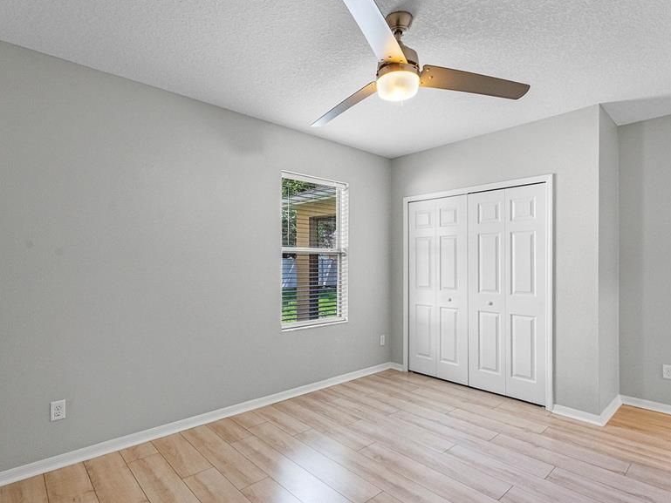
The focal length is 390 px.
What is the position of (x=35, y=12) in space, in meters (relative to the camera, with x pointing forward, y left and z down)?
(1.97, 1.54, -1.23)

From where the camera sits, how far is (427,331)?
4358 millimetres

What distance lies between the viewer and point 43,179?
236 centimetres

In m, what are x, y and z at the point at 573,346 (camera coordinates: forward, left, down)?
(3.29, -1.97, 0.79)

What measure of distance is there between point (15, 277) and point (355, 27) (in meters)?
2.41

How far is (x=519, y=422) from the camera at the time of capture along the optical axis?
315 centimetres

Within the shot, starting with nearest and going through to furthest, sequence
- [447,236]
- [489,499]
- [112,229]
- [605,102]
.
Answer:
[489,499]
[112,229]
[605,102]
[447,236]

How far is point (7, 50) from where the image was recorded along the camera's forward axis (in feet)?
7.35

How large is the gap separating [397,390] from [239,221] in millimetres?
2236

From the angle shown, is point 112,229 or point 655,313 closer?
point 112,229

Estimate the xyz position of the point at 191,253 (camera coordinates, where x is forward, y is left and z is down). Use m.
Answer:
(3.02, 1.12, 0.01)

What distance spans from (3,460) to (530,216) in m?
4.17

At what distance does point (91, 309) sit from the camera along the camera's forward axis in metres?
2.52

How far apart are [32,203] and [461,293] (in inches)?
144

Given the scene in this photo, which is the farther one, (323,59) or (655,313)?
(655,313)

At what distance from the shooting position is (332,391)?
150 inches

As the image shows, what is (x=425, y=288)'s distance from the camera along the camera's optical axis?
439 cm

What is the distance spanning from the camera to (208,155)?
10.3ft

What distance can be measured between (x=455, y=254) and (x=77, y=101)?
137 inches

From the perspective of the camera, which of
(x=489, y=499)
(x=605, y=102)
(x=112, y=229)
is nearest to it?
(x=489, y=499)

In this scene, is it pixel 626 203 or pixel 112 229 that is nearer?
pixel 112 229

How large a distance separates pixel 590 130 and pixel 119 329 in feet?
12.8

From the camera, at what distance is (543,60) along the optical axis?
248 centimetres
